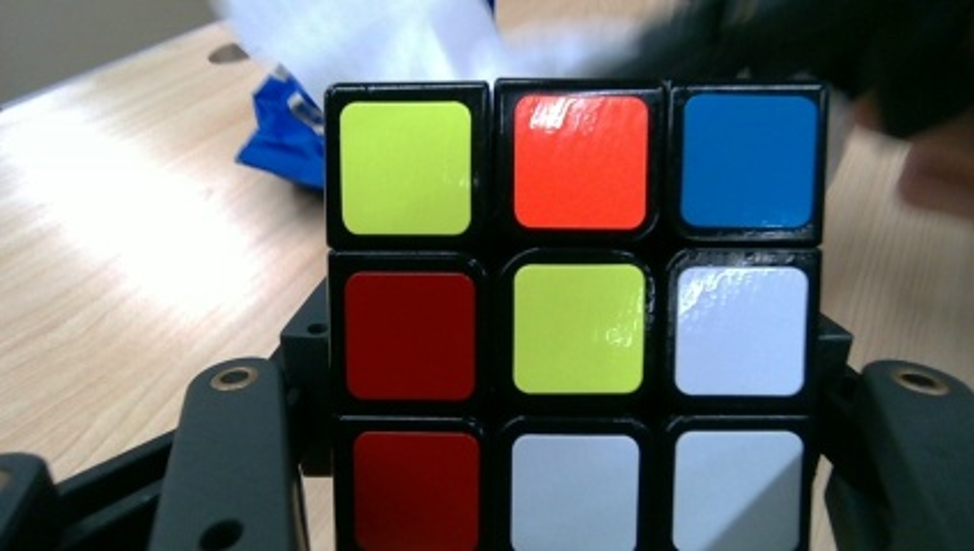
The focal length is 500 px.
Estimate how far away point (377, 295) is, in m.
0.070
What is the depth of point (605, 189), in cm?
6.6
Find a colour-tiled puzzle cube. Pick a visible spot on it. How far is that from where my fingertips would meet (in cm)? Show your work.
Where the fingertips would meet: at (528, 308), depth ≈ 11.4 cm
Colour-tiled puzzle cube: at (577, 221), depth ≈ 6.7 cm
Ahead = object depth - fingertip depth = 6.7 - 11.4 = -4.7 cm
Right of the fingertips ≈ 0.3 cm
Down from the fingertips ≈ -1.5 cm
Distance = √(ahead² + right² + down²) = √((-4.7)² + 0.3² + (-1.5)²) = 4.9 cm
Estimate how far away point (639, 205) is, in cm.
6.6
